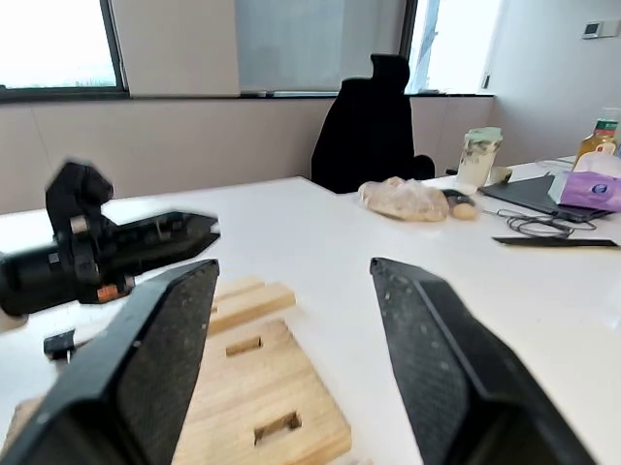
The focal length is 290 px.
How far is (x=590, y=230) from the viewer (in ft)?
1.916

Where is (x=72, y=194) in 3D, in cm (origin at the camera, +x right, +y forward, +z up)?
(-16.2, 20.7, 3.9)

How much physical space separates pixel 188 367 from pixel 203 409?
0.174 m

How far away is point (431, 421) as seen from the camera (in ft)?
0.211

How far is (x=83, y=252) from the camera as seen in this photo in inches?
8.21

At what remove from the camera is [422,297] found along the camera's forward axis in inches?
2.69

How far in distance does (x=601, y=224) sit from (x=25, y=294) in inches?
35.99

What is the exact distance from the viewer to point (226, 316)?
0.327 metres

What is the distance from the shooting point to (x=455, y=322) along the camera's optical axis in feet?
0.204

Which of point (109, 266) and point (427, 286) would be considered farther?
point (109, 266)

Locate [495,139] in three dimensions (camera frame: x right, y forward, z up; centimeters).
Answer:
(47.0, 72.4, 27.1)

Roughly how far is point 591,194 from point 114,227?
836 mm

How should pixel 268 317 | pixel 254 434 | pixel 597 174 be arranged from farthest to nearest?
pixel 597 174
pixel 268 317
pixel 254 434

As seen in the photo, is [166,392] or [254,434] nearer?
[166,392]

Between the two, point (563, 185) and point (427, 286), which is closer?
point (427, 286)

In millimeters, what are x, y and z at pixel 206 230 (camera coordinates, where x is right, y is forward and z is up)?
(-79, 239, 16)

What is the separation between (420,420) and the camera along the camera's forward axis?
6.8cm

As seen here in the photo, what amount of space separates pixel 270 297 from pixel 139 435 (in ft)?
0.976

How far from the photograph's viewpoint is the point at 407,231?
0.590m

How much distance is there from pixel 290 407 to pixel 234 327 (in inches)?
5.10

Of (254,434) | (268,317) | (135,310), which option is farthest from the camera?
(268,317)

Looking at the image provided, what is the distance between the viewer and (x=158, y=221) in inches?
8.87

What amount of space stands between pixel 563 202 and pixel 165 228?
2.590 feet
